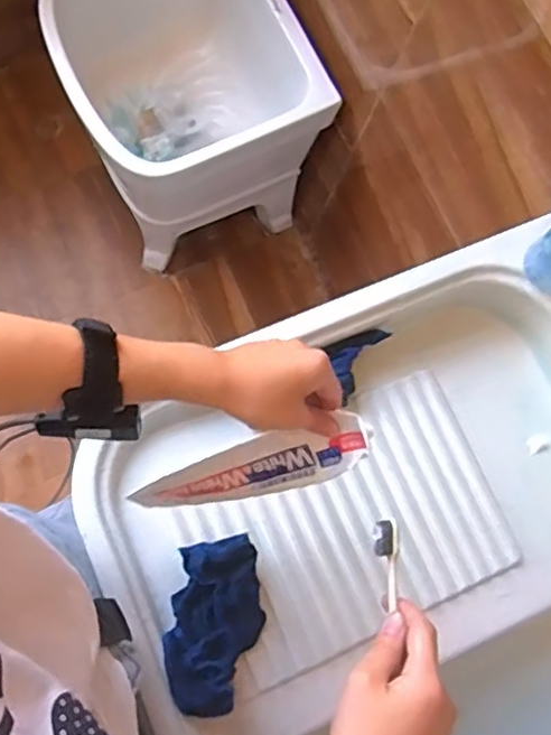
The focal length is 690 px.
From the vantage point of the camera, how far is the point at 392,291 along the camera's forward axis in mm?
660

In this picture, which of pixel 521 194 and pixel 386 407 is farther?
pixel 521 194

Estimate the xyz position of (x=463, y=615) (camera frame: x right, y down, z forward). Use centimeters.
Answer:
(17.1, 23.0, 66.9)

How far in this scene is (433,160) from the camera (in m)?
0.93

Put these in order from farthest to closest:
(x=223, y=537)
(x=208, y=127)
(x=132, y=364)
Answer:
1. (x=208, y=127)
2. (x=223, y=537)
3. (x=132, y=364)

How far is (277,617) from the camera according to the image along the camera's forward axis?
2.030 ft

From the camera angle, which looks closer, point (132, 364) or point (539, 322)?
point (132, 364)

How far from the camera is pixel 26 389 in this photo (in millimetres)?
385

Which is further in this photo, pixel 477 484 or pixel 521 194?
pixel 521 194

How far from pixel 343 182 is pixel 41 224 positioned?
0.62m

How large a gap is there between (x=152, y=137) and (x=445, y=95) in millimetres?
537

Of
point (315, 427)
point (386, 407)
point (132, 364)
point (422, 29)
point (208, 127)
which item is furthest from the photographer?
point (208, 127)

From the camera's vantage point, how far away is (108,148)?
1.02m

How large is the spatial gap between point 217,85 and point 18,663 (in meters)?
1.22

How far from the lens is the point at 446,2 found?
0.80m

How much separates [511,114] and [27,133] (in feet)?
3.69

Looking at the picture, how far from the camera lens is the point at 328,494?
0.65m

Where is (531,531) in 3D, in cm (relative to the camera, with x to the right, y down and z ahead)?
(24.7, 16.0, 71.0)

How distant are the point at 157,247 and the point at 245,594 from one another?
0.95 metres

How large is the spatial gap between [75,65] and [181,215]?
32.3 cm

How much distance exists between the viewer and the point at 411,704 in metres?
0.42

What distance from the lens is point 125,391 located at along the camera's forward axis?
41.6 cm

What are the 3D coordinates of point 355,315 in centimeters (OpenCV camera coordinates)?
(7.2, -4.9, 65.6)
